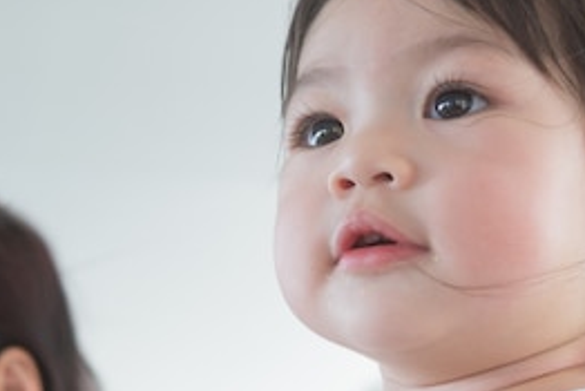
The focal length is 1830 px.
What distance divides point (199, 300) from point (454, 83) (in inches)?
168

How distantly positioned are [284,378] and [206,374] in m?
0.25

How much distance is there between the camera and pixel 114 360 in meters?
5.63

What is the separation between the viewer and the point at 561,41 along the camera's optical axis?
0.79 metres

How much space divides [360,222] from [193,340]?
4.65 meters

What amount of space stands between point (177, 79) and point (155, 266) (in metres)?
1.35

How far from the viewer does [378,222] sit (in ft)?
2.48

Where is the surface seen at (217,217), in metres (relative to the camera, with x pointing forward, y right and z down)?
(4.38, -0.18, 0.05)

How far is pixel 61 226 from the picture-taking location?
4.53m

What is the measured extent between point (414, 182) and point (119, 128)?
304 centimetres

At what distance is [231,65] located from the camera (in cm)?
342

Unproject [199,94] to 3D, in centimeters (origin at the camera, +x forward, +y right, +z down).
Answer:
(356, -18, -19)

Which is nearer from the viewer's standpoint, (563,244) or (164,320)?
(563,244)

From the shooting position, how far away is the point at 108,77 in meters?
3.47

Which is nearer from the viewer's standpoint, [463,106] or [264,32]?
[463,106]

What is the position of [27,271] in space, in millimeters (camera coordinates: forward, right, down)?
(1607, -232, 67)

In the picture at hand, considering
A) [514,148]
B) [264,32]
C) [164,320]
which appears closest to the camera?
[514,148]

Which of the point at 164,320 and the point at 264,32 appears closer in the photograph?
the point at 264,32

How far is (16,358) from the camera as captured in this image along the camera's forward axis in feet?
5.16

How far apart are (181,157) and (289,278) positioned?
313 centimetres

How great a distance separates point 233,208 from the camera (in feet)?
14.1

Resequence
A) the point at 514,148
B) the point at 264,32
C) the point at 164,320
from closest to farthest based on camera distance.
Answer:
the point at 514,148
the point at 264,32
the point at 164,320

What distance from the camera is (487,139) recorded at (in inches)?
29.4
